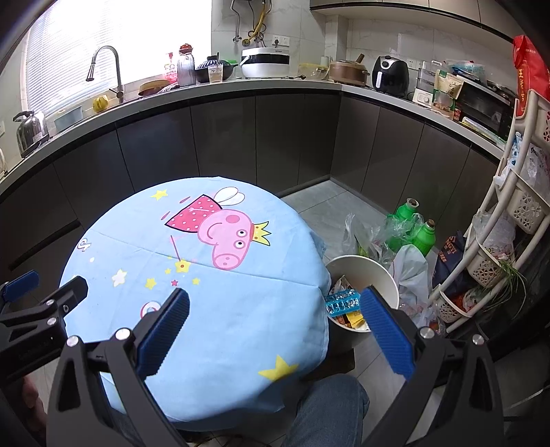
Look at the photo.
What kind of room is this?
It is a kitchen with a curved counter and dark cabinets.
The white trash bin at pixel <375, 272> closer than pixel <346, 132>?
Yes.
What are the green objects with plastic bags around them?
They are green plastic bottles.
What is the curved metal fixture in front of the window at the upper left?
It is a kitchen faucet.
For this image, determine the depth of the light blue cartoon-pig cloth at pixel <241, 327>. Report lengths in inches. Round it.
10 in.
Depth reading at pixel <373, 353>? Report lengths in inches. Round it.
28 in.
